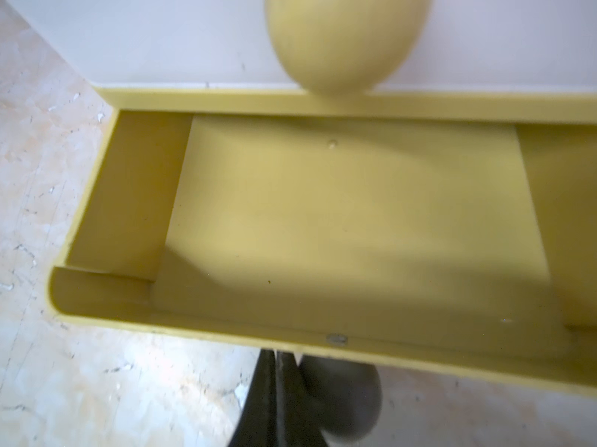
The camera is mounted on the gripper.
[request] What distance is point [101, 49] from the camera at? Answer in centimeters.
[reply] roughly 7.2 centimeters
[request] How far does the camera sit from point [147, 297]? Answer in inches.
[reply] roughly 5.2 inches
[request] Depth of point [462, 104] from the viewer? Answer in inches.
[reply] roughly 3.2 inches
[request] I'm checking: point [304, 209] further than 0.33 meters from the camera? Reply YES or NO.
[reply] NO
